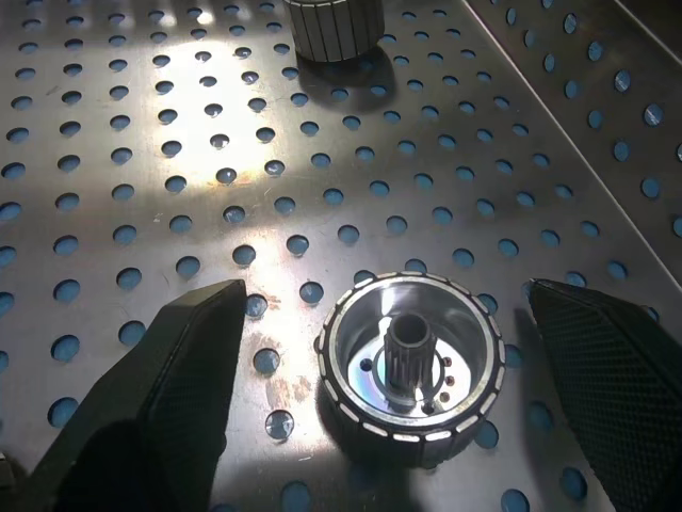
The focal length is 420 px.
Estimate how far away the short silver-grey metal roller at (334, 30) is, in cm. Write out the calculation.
Real span: about 3.5 cm
Edges: (292, 30), (383, 30)
Apparent span = 383 - 292 = 91 px
Depth = focal length * real span / apparent span = 420 * 3.5 / 91 = 16.2 cm
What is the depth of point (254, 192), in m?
0.133
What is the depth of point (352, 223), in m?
0.128
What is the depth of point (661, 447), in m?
0.061
